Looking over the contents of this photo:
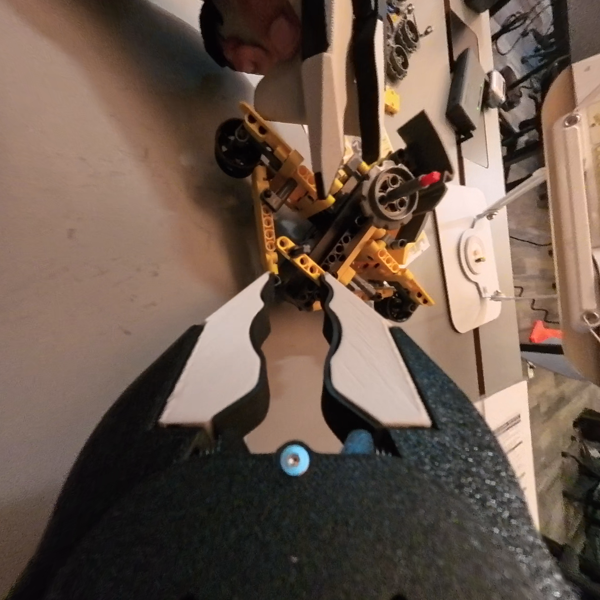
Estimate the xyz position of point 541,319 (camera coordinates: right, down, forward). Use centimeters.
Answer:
(257.4, 20.5, 268.0)

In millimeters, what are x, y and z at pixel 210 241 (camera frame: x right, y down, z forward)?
(-69, -45, 196)

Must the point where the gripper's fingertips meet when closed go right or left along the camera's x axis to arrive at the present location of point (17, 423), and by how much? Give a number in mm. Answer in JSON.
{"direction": "left", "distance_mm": 152}

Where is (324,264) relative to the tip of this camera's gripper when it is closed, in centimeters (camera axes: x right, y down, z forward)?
(1.6, -0.9, 1.5)

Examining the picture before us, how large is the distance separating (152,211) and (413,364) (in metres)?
0.188

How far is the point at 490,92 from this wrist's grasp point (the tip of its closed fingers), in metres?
0.583

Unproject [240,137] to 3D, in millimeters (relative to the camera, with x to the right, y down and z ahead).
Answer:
(-37, -101, 157)

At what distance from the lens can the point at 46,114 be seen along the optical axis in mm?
150

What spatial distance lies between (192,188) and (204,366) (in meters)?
0.163

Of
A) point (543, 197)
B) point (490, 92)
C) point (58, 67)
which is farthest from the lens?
point (543, 197)

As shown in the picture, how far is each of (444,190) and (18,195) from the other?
247 millimetres

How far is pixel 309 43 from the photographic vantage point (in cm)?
12.0

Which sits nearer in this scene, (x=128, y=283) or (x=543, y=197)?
(x=128, y=283)

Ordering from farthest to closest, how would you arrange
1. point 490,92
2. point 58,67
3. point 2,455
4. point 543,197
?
point 543,197 → point 490,92 → point 58,67 → point 2,455

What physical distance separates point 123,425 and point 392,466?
0.207 feet

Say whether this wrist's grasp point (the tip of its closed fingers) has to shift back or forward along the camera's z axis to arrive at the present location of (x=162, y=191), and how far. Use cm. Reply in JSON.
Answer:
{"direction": "forward", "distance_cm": 2.8}

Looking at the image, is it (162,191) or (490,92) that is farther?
(490,92)

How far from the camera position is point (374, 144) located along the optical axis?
7.73 inches

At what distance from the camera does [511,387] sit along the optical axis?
1.509ft

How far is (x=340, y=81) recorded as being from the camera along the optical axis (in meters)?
0.131

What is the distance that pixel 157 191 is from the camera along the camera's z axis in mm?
179

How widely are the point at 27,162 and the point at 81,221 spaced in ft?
0.127

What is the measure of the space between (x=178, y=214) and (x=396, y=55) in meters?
0.355

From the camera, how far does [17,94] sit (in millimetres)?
144

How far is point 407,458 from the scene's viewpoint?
56mm

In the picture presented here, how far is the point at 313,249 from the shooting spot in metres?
0.167

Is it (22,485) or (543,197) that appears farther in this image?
(543,197)
